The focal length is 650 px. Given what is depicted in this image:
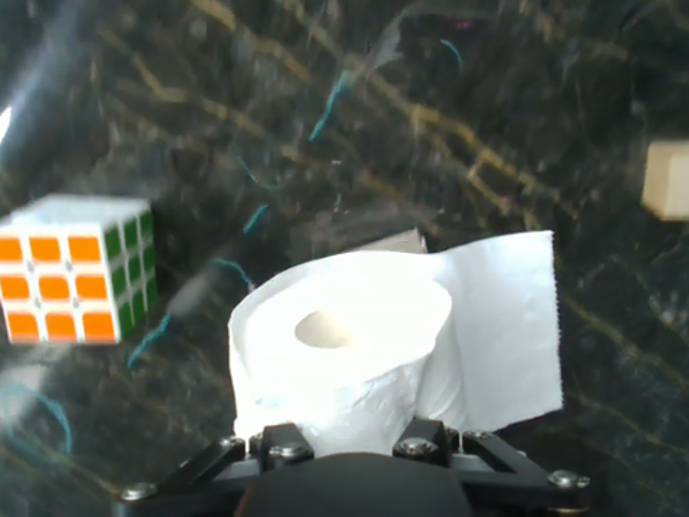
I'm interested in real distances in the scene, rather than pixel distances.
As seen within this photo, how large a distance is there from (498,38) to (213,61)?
134 mm

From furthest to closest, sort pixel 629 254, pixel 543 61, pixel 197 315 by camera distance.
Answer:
1. pixel 197 315
2. pixel 629 254
3. pixel 543 61

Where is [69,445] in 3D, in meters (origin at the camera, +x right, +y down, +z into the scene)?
(-0.164, 0.112, 0.397)

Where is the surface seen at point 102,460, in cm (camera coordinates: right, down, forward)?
(-14.5, 12.1, 39.8)

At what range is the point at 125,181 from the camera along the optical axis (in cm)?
33.7

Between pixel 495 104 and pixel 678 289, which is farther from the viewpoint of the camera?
pixel 678 289

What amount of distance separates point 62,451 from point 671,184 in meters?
0.366

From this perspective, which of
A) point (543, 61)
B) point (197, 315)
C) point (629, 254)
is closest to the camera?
point (543, 61)

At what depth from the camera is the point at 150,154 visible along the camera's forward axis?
1.084ft

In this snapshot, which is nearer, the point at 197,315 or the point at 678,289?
the point at 678,289

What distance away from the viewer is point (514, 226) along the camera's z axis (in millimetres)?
324

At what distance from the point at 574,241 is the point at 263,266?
16.1 cm

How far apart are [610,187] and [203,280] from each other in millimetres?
215

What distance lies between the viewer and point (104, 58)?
0.316 m

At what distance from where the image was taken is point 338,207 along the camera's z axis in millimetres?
330

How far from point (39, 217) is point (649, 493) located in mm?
358

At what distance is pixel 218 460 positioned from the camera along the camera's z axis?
0.460 ft

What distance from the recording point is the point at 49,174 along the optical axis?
0.340 metres

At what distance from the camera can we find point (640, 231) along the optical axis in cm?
31.9

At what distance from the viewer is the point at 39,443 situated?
398 millimetres

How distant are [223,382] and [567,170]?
0.719ft

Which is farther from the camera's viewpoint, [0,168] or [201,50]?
[0,168]

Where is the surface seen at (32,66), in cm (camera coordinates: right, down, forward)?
(-15.2, -9.3, 32.2)
